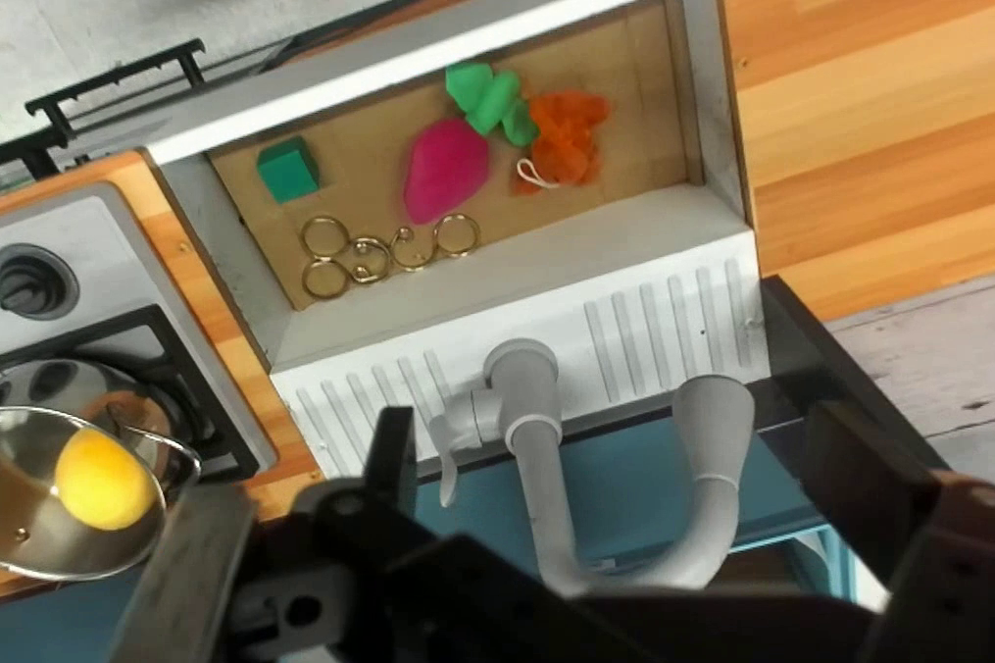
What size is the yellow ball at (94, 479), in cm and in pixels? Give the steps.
Physical size: about 5.6 cm
Endpoints: (60, 452), (142, 516)
Apparent size = sqrt((142 - 60)^2 + (516 - 452)^2) = 104 px
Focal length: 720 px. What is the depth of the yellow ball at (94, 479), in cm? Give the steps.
Distance from the camera = focal length * physical size / apparent size = 720 * 5.6 / 104 = 38.8 cm
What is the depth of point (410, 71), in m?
0.415
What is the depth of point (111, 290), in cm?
43.0
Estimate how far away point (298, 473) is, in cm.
51.9
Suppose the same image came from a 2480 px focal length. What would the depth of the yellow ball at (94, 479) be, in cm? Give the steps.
Distance from the camera = focal length * physical size / apparent size = 2480 * 5.6 / 104 = 133.5 cm
